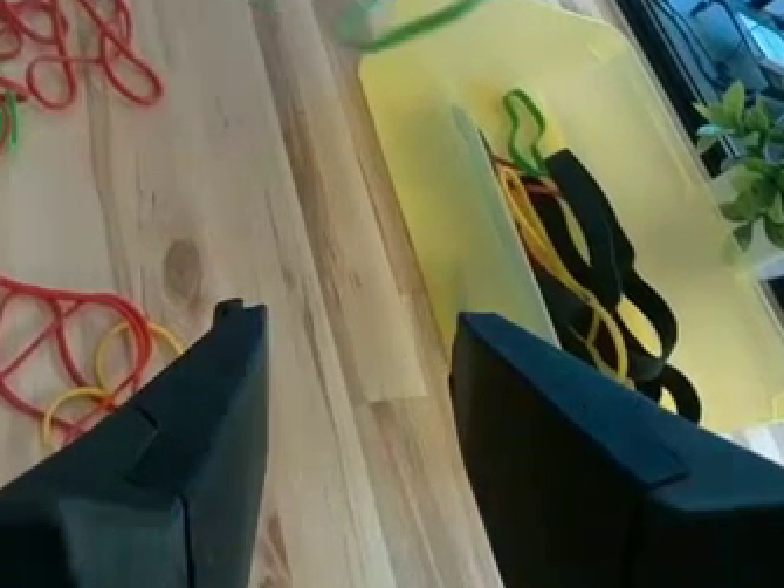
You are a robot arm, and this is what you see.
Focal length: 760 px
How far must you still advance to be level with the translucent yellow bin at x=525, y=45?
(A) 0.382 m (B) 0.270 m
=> A
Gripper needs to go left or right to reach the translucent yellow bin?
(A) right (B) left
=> A
